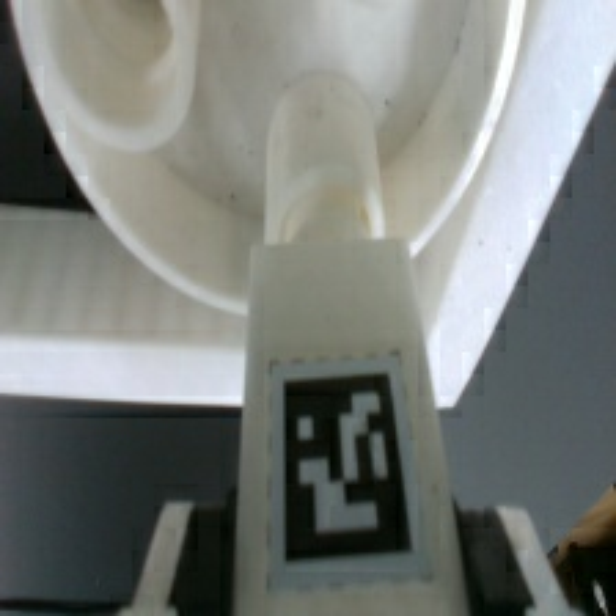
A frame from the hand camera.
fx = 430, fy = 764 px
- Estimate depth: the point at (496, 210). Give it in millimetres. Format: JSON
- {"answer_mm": 113}
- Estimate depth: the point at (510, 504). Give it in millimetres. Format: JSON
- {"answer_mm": 282}
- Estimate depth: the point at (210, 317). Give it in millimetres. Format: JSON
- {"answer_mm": 138}
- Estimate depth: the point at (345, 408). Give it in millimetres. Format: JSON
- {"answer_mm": 75}
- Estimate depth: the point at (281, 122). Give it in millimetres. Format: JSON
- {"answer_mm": 114}
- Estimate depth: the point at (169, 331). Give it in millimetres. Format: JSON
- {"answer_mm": 135}
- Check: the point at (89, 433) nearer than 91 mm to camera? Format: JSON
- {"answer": false}
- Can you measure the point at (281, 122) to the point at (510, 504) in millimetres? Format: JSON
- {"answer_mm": 239}
